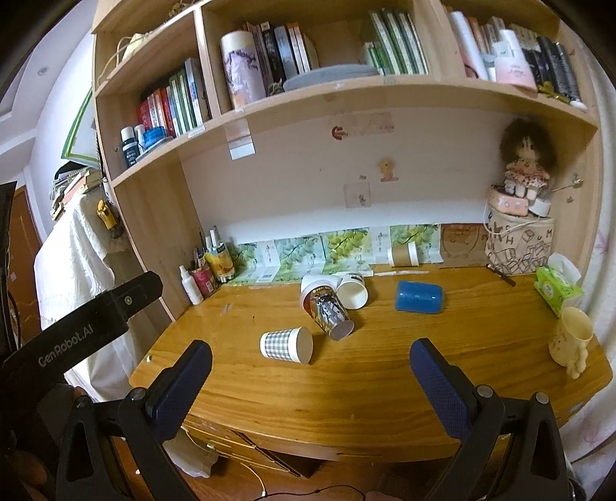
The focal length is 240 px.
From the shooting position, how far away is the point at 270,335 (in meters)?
0.437

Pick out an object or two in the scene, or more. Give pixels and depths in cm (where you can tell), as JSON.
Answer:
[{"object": "grey-checked paper cup", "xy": [285, 346], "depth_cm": 40.7}, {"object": "blue cup", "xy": [419, 297], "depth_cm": 45.7}, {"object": "green tissue pack", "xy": [556, 287]}, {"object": "brown paper cup", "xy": [402, 254], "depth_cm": 61.1}, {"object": "printed picture cup", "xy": [327, 310], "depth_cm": 45.9}, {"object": "fabric bag", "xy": [520, 231]}]

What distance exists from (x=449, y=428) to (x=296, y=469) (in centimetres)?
84.6

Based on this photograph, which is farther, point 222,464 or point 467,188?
point 222,464

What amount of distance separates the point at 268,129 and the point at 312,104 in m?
0.271

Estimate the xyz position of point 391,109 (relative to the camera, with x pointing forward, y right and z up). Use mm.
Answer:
(481, 205, 415)

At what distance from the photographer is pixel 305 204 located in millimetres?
676

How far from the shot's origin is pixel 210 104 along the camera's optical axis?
11.79 inches

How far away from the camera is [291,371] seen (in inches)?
16.55

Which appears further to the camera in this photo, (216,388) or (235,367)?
(235,367)

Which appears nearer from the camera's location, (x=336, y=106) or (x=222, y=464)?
(x=336, y=106)

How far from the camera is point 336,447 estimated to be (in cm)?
28.6

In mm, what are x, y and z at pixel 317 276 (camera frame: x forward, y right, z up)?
(594, 15, -11)

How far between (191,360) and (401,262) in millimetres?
616

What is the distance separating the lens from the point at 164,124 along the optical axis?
1.490ft

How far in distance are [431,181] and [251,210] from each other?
1.781ft

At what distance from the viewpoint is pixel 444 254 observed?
2.099 feet

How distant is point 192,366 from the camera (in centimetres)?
8.6
